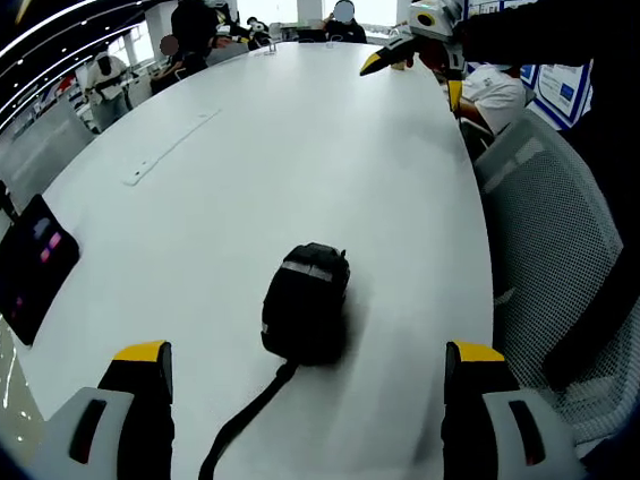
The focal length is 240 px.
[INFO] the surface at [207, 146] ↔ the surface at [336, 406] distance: 464 mm
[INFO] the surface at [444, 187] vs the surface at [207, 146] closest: the surface at [444, 187]
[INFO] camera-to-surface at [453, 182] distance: 329 mm
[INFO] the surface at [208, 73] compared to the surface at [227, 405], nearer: the surface at [227, 405]
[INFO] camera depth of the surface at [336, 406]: 165 mm
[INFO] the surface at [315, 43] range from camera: 1341 mm
